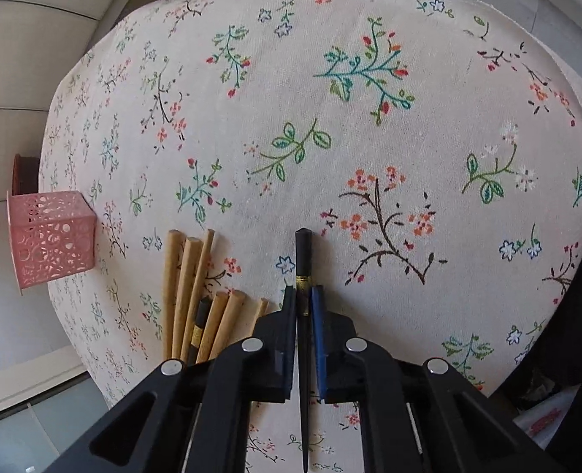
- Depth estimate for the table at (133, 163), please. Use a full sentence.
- Measured from the camera, the table at (133, 163) is 0.171 m away.
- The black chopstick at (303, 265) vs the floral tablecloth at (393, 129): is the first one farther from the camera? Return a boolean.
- True
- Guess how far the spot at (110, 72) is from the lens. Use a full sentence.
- The picture puts the spot at (110, 72) at a depth of 0.183 m.
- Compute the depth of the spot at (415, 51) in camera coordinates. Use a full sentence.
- The spot at (415, 51) has a depth from the camera of 0.085 m.
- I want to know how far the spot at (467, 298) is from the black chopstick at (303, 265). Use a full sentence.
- The distance separating the spot at (467, 298) and the black chopstick at (303, 265) is roughly 0.078 m.
